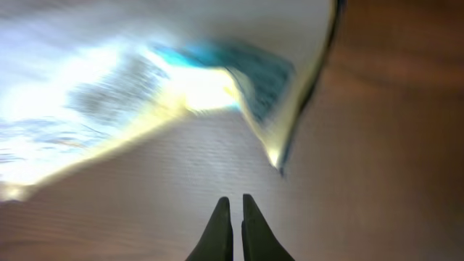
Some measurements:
> camera to the green packet distance pls
(Unit: cm) Digits only.
16.3
> Left/right offset of the green packet with respect to the end effector? (Unit: cm)
left by 9.7
> Up or down in the image to point at the green packet?
up
